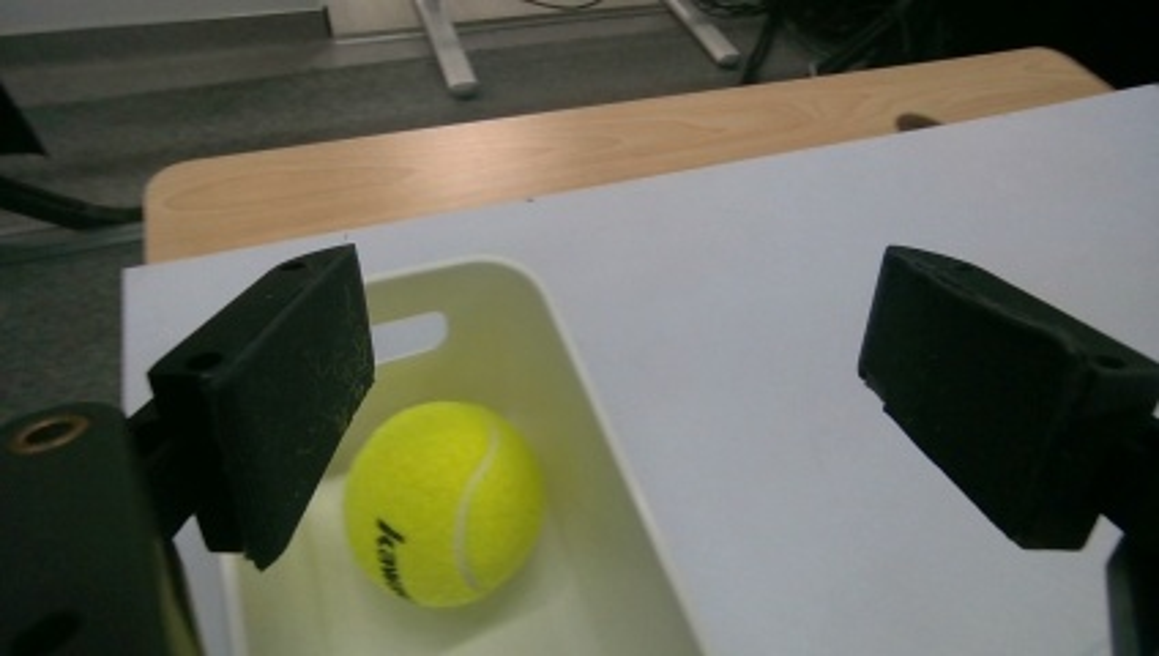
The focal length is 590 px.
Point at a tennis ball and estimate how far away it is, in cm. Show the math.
Position in the image: (444, 485)
Edge pixels: (444, 403), (444, 605)
Apparent size = 605 − 403 = 202 px
Real size ≈ 6.3 cm
Depth = focal length × real size / apparent size = 590 × 6.3 / 202 = 18.4 cm
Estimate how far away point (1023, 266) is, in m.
0.362
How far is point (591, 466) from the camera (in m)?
0.173
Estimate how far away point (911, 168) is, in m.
0.406
